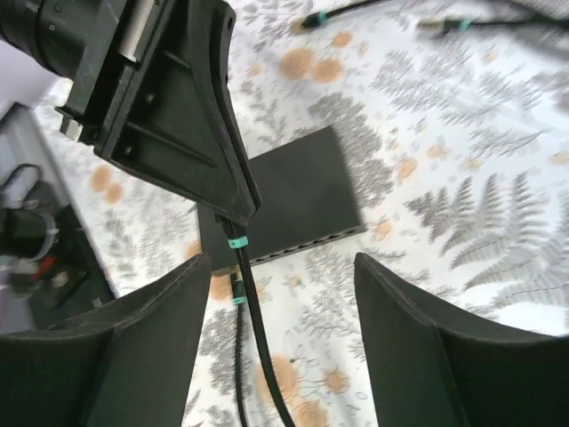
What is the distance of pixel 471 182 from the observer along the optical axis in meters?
0.281

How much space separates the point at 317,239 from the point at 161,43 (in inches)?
7.53

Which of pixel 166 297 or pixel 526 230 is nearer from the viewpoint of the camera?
pixel 166 297

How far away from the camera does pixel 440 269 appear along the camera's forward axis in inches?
10.81

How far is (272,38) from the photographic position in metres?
0.412

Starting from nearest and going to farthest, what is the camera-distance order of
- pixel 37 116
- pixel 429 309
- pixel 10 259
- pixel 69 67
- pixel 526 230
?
pixel 429 309, pixel 69 67, pixel 526 230, pixel 10 259, pixel 37 116

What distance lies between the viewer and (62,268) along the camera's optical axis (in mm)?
455

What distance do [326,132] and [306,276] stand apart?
133 millimetres

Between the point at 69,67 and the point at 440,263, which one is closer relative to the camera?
the point at 69,67

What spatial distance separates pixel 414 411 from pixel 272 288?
25.4 cm

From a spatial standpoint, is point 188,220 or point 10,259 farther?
point 10,259

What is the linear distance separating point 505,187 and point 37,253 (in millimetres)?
539

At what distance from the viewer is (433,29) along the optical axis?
0.329 meters

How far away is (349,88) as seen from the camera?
0.351 m

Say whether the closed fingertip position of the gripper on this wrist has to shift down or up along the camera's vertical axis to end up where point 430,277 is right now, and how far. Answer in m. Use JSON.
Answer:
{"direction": "down", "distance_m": 0.028}

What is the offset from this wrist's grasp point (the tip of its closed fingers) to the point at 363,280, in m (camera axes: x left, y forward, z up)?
(-0.031, -0.018, -0.005)

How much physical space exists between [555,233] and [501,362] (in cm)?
26.0

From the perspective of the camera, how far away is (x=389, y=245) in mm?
295

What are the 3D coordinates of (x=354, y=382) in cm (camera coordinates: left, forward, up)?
(-5.6, 28.0, -13.3)

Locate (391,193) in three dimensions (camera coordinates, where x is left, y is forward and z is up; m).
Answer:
(-0.094, 0.306, 0.021)

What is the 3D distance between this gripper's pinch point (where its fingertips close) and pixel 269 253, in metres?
0.164

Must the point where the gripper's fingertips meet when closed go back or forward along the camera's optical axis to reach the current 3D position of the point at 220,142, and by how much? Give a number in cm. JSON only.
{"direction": "forward", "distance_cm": 3.3}

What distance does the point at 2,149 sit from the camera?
61.2 centimetres

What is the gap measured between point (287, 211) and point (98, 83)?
187 mm

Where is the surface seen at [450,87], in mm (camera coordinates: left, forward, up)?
(-147, 308, 116)

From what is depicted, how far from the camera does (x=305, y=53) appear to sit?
0.385m

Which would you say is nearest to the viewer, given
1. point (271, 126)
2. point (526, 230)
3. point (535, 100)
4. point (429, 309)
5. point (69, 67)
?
point (429, 309)
